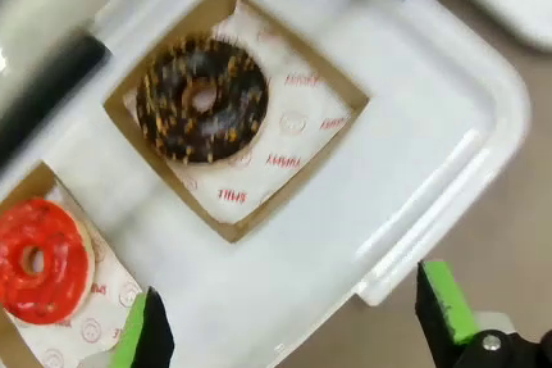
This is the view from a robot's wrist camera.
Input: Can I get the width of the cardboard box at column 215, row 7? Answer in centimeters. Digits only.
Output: 14.4
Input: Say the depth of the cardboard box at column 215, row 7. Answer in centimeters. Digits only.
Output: 33.1
